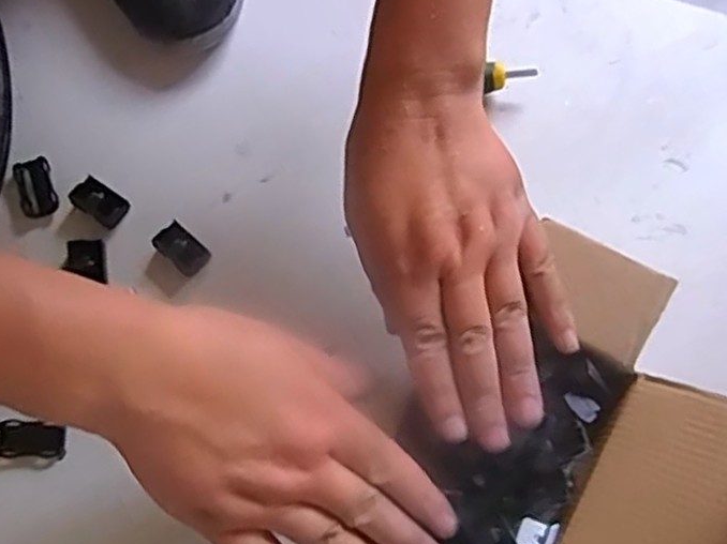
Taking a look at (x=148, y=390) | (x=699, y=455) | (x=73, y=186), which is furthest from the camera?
(x=73, y=186)

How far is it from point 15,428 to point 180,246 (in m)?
0.129

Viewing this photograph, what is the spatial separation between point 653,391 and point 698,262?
0.363 feet

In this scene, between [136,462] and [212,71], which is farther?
[212,71]

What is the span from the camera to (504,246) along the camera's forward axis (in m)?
0.356

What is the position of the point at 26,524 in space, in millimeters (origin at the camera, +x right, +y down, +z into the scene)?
(-176, 132, 408)

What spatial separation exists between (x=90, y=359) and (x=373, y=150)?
0.494 ft

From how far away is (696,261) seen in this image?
437mm

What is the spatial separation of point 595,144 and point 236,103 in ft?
0.706

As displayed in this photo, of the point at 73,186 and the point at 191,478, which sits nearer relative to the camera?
the point at 191,478

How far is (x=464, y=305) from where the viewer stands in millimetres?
350

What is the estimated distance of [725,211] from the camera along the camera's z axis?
0.442 m

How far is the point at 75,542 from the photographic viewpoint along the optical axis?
1.334 ft

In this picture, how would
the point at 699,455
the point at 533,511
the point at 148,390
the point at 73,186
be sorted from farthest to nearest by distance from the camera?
the point at 73,186 > the point at 533,511 > the point at 699,455 > the point at 148,390

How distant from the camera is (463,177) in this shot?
350 millimetres

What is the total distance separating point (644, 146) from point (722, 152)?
45mm

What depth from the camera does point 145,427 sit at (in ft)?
0.982

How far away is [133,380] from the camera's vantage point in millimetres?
294

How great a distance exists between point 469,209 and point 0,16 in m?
0.319

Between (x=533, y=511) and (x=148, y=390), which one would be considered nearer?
(x=148, y=390)

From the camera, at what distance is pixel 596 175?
1.486ft

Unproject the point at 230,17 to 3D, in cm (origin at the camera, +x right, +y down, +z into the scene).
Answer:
(-7.8, -14.9, 46.5)

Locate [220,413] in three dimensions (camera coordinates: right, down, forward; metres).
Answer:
(-0.057, 0.057, 0.308)
